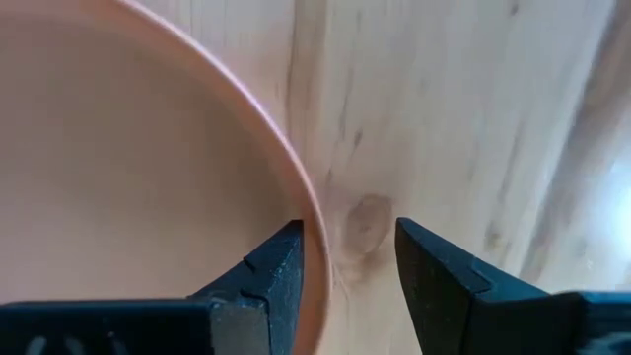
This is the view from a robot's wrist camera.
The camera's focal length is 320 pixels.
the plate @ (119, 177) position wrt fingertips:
Left: 81 millimeters / up: 17 millimeters / forward: 8 millimeters
